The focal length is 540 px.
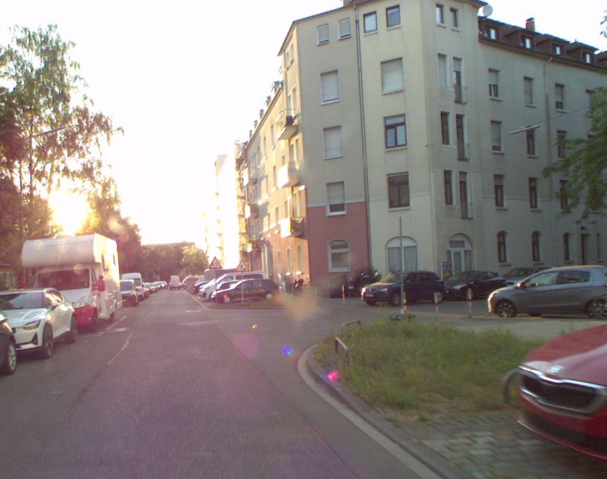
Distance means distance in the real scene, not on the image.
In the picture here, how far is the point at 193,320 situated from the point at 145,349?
8133 millimetres

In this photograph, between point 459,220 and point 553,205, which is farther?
point 553,205

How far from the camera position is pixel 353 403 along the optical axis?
6.55m

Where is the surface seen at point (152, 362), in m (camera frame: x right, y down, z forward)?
(-2.85, 2.28, 9.65)

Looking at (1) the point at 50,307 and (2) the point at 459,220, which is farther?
(2) the point at 459,220

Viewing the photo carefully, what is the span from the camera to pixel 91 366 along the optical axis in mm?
9360

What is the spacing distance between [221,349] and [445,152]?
26045 mm

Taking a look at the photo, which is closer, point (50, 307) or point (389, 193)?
point (50, 307)

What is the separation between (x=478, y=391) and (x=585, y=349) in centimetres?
257

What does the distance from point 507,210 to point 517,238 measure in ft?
6.49

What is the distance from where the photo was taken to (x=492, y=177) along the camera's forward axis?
37714 mm

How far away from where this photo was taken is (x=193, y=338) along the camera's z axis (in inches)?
544

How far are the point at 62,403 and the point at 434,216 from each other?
29.4m

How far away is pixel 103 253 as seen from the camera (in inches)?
692

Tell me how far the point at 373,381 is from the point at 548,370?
2873 millimetres

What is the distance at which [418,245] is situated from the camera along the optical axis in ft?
112

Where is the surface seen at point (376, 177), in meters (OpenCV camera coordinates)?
(3.89, -3.59, 34.72)

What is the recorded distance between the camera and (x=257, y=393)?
7245 mm

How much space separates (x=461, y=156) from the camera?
3564 centimetres

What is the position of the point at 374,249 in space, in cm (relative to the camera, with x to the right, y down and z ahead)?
(380, 65, 3456)

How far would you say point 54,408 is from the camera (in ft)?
20.2

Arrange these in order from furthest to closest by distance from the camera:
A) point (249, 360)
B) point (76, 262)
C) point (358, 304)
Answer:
point (358, 304), point (76, 262), point (249, 360)

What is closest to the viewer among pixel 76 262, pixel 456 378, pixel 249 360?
pixel 456 378
